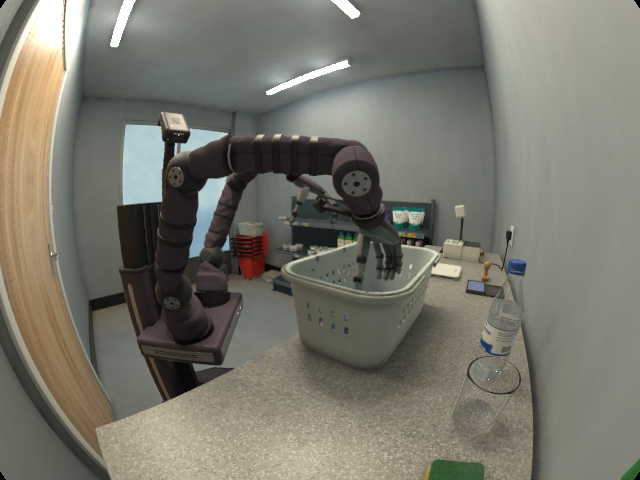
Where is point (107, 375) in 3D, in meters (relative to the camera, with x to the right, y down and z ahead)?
(-1.610, 1.026, 1.074)

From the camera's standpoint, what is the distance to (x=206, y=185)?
10.314 feet

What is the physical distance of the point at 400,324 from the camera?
39.2 cm

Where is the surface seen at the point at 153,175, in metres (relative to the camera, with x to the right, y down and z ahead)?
(-2.152, -0.834, 2.479)

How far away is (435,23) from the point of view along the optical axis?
1099 millimetres

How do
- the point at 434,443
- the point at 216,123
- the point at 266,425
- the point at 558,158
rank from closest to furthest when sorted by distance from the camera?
the point at 434,443
the point at 266,425
the point at 558,158
the point at 216,123

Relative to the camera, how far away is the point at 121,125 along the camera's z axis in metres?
1.949

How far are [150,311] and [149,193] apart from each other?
2538 millimetres

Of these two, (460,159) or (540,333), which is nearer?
(540,333)

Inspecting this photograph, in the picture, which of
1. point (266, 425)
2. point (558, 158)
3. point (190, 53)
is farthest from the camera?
point (190, 53)

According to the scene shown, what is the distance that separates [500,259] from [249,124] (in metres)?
3.709

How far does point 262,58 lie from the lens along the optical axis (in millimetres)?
1779

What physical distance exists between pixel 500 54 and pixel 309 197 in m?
2.611

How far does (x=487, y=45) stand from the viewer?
0.925 metres

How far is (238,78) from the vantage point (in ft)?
7.008

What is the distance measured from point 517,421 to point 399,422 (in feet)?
0.629

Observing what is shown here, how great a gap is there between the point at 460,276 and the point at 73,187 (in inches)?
138.95

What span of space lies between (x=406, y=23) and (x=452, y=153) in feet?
4.079

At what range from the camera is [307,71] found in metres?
2.106

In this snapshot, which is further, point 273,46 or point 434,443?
point 273,46

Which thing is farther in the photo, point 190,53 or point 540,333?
point 190,53

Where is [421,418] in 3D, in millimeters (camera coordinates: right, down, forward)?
(146, 256, 253)

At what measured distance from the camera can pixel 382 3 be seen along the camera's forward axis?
1000 mm
